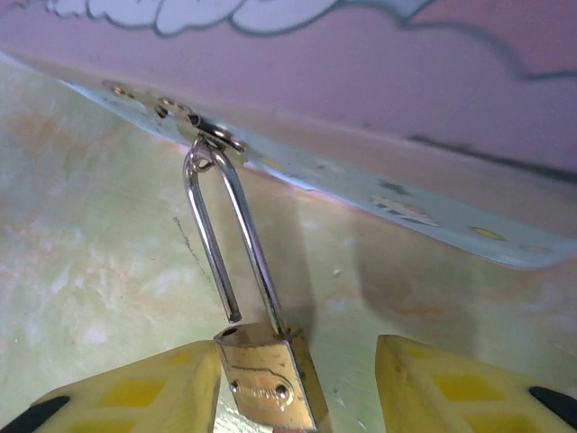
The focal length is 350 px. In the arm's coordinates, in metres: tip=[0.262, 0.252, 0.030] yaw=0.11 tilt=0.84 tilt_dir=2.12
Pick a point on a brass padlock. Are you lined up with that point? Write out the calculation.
Brass padlock: pixel (271, 383)
Spot straight below the gripper: (297, 354)
Gap right in the picture ≈ -0.008 m
Gap up in the picture ≈ -0.007 m
Picture right, in the arm's axes = (cos(yaw), sin(yaw)) = (cos(0.11), sin(0.11)) = (0.994, 0.110)
Picture up, in the arm's axes = (-sin(yaw), cos(yaw)) = (-0.110, 0.994)
Move = gap right · picture right + gap up · picture up = -0.008 · (0.994, 0.110) + (-0.007) · (-0.110, 0.994) = (-0.007, -0.008) m
Target = tip + move = (0.262, 0.252) + (-0.007, -0.008) = (0.255, 0.244) m
Distance to move = √((-0.007)² + (-0.008)²) = 0.011 m
Lined up (within 0.02 m)? 0.011 < 0.02, so yes
